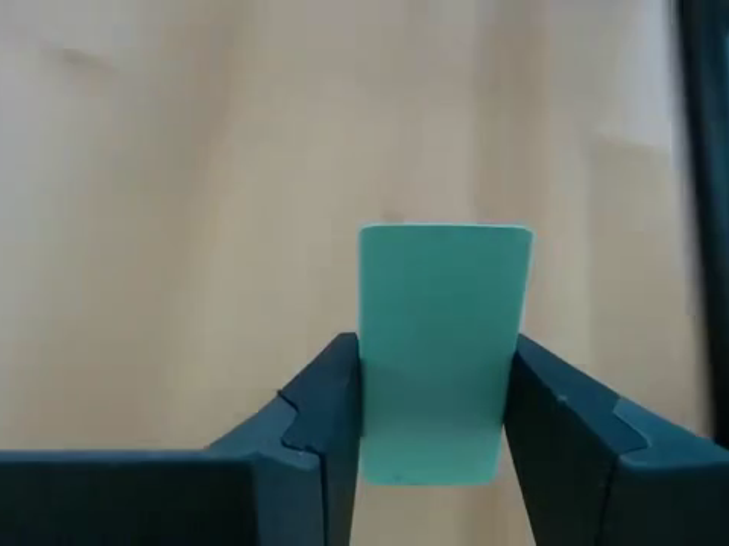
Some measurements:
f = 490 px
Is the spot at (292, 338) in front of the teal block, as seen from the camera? no
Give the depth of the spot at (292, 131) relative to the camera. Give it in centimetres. 20.3 cm
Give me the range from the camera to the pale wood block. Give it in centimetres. pale wood block not found
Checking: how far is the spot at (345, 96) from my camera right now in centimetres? 21.3 cm
